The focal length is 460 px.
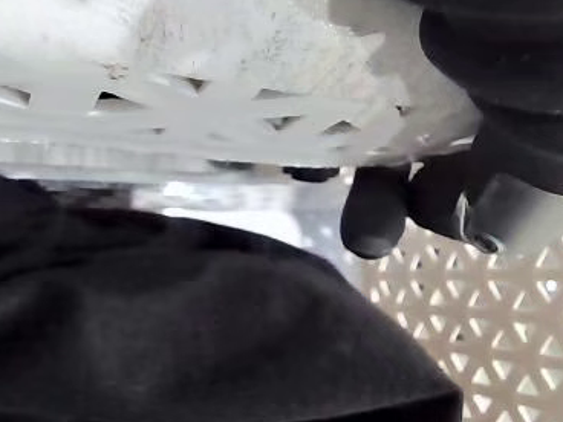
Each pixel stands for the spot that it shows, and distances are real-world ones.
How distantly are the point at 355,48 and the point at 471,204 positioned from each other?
41mm

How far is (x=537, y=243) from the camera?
0.085 meters

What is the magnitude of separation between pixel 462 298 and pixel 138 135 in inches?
5.57

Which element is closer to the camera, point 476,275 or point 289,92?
point 289,92

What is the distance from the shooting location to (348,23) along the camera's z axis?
0.063m

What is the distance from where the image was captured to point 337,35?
0.065 m

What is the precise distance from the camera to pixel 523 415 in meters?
0.168

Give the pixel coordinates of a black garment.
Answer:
(81, 363)

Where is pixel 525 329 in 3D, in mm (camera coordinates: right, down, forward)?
(85, 41, 162)

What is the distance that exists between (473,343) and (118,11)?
0.566 ft

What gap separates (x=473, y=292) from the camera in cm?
17.8

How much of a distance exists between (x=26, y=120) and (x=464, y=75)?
3.15 inches

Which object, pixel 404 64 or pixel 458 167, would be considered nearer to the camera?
pixel 404 64

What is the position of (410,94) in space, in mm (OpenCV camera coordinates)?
(23, -21, 85)

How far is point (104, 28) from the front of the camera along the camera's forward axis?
6.5cm

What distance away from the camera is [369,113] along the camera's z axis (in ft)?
0.305

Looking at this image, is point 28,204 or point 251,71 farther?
point 28,204

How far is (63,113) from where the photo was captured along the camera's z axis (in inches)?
3.45
